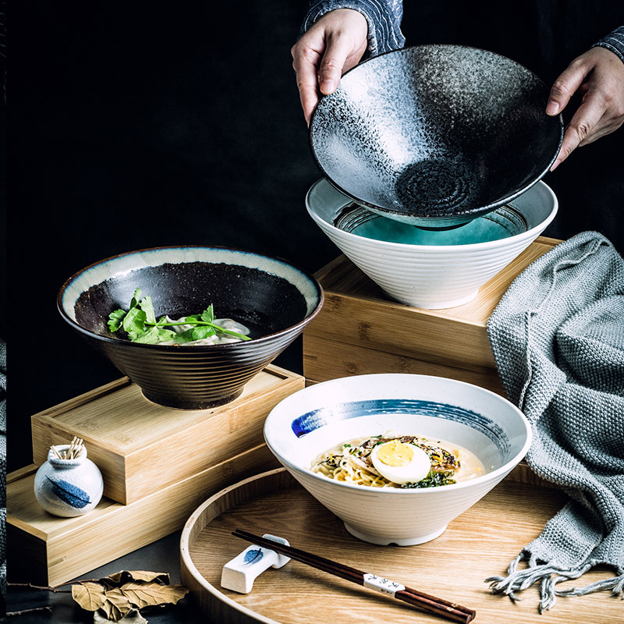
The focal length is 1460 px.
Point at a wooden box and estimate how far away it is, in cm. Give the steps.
Position in the image: (158, 433)
Edges: (34, 449), (303, 386)
Size in the image = sqrt((303 - 34)**2 + (449 - 386)**2) = 276 px
True size ~ 22.3 cm
Depth = focal length * true size / size in the image = 1460 * 22.3 / 276 = 118.0 cm
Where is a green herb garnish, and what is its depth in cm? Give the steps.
Position in the image: (157, 328)
Edges: (109, 317), (249, 338)
Size in the image = sqrt((249 - 109)**2 + (338 - 317)**2) = 142 px
True size ~ 11.7 cm
Depth = focal length * true size / size in the image = 1460 * 11.7 / 142 = 120.3 cm
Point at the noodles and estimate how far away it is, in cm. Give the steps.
Position in the image: (367, 475)
Edges: (313, 462), (483, 466)
Size in the image = sqrt((483 - 313)**2 + (466 - 462)**2) = 170 px
True size ~ 13.3 cm
Depth = focal length * true size / size in the image = 1460 * 13.3 / 170 = 114.2 cm
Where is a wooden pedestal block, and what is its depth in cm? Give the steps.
Position in the image: (107, 521)
Edges: (8, 551), (278, 465)
Size in the image = sqrt((278 - 8)**2 + (551 - 465)**2) = 283 px
True size ~ 21.9 cm
Depth = focal length * true size / size in the image = 1460 * 21.9 / 283 = 113.0 cm
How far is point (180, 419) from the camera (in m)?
1.18
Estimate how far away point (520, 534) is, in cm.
116.7
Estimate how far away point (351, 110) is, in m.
1.29
